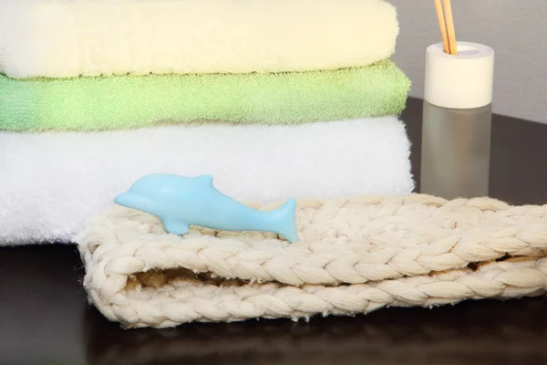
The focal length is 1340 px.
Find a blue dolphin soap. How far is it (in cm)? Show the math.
Location: (203, 206)
Edges: (118, 195), (294, 224)
Size in pixels = √((294 - 118)² + (224 - 195)²) = 178 px
Actual size ≈ 9.7 cm
Depth = focal length · actual size / size in pixels = 1340 · 9.7 / 178 = 73.0 cm
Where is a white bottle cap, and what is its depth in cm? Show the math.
Location: (459, 76)
Edges: (425, 83), (493, 69)
Size in pixels = √((493 - 425)² + (83 - 69)²) = 69 px
Actual size ≈ 4.2 cm
Depth = focal length · actual size / size in pixels = 1340 · 4.2 / 69 = 81.6 cm
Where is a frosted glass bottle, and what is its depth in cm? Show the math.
Location: (457, 122)
Edges: (453, 197), (460, 42)
Size in pixels = √((460 - 453)² + (197 - 42)²) = 155 px
Actual size ≈ 9.5 cm
Depth = focal length · actual size / size in pixels = 1340 · 9.5 / 155 = 82.1 cm
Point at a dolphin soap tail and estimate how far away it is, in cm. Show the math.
Location: (286, 221)
Edges: (286, 201), (287, 240)
Size in pixels = √((287 - 286)² + (240 - 201)²) = 39 px
Actual size ≈ 2.1 cm
Depth = focal length · actual size / size in pixels = 1340 · 2.1 / 39 = 72.2 cm
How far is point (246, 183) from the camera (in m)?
0.80
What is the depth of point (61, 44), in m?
0.77
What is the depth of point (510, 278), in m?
0.71
